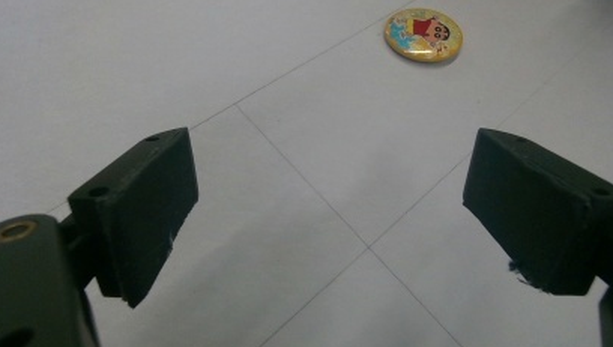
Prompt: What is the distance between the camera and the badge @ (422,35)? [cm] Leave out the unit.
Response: 18.1

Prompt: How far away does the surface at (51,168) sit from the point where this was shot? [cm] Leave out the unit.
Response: 13.9

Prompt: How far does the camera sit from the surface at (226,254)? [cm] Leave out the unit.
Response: 12.6

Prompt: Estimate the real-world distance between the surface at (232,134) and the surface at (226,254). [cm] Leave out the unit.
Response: 5.6

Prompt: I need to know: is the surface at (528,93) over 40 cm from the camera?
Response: No.

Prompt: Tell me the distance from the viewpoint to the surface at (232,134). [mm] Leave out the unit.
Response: 152

